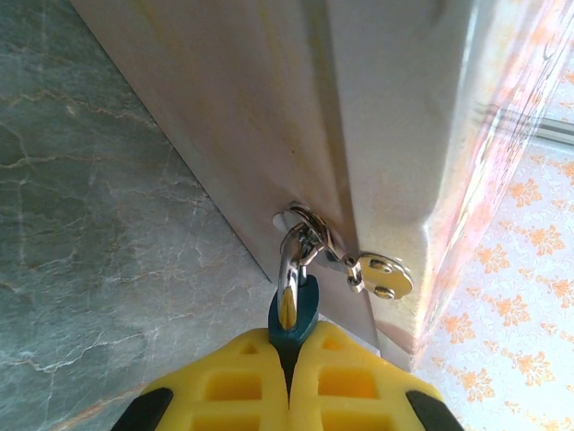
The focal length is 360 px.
i need the depth for the point at column 204, row 103 Around 8.4 centimeters.
Is it the point at column 212, row 65 or the point at column 250, row 232 that's farther from the camera? The point at column 250, row 232 is more distant.
From the camera's point of view, which is nearer: the point at column 108, row 58 or the point at column 222, row 193? The point at column 108, row 58 is closer to the camera.
Could you estimate how far the point at column 215, row 363 is from the camera? 7.3 centimeters, roughly.
Depth estimate for the point at column 105, row 60, please. 8.9 centimeters from the camera.
